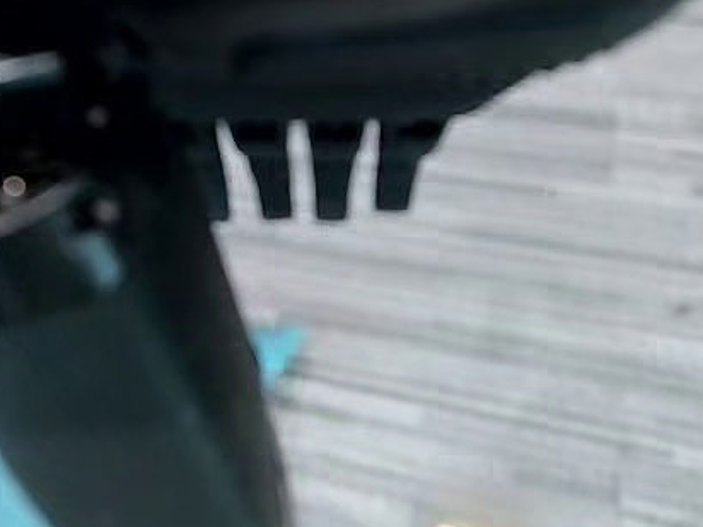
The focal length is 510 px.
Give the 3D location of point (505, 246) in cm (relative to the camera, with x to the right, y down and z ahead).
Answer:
(18.5, -2.2, 63.1)

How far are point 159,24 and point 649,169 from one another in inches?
28.41

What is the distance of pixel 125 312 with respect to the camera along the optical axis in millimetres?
60

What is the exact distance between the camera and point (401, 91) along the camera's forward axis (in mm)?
63

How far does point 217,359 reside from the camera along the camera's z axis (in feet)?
0.241

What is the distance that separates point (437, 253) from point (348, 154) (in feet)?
1.747

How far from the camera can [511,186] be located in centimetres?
65.7

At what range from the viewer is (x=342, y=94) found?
0.062m

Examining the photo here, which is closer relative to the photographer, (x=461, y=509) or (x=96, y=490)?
(x=96, y=490)

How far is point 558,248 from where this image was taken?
2.053 feet

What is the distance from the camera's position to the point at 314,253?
0.647m

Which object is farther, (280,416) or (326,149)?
(280,416)

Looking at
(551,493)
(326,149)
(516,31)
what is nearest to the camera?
(516,31)

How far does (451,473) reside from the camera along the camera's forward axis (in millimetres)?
552

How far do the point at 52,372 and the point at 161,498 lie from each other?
28mm

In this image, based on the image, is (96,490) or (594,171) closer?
(96,490)

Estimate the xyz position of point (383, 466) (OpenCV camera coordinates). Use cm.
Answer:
(3.2, 21.1, 56.0)

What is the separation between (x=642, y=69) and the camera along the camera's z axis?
0.704 metres

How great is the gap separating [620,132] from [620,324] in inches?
10.06

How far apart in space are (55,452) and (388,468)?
0.531 meters

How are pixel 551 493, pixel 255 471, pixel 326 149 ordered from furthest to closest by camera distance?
1. pixel 551 493
2. pixel 326 149
3. pixel 255 471

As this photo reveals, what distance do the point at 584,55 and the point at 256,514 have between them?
0.082 meters

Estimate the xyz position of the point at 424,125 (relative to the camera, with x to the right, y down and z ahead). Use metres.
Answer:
(0.015, -0.028, 0.103)
